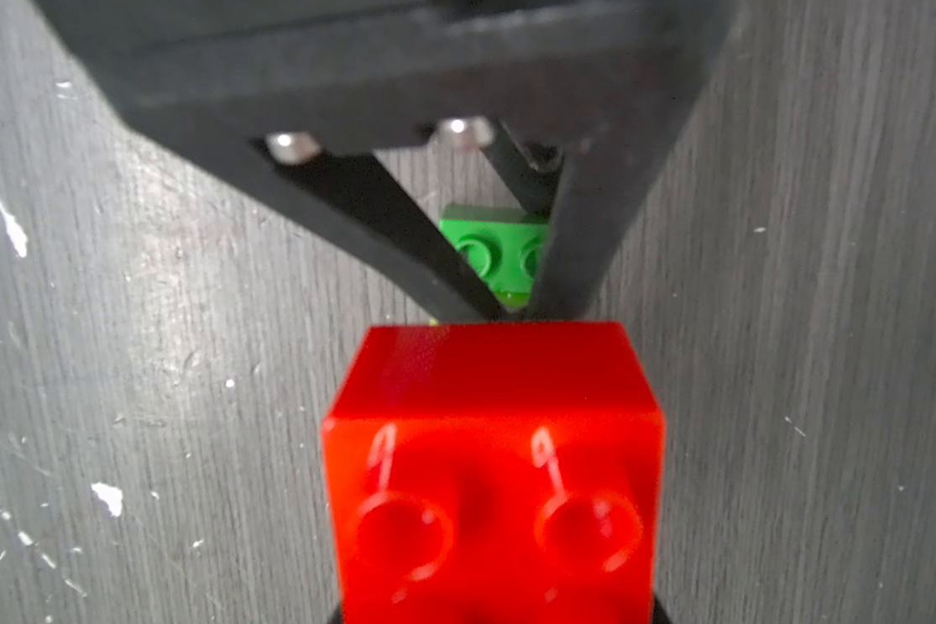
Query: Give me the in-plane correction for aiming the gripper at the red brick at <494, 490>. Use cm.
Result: You'd go 0.3cm left and 4.2cm up.
